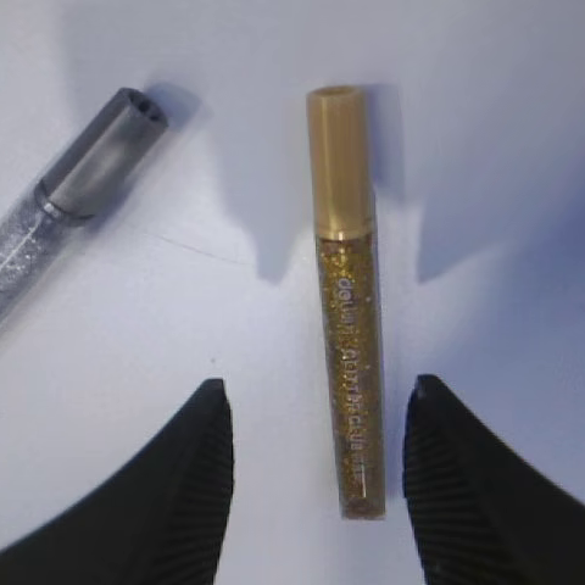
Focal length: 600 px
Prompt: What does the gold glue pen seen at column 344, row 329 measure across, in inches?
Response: 0.6 inches

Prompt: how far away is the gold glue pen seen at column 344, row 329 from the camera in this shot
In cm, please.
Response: 14.7 centimeters

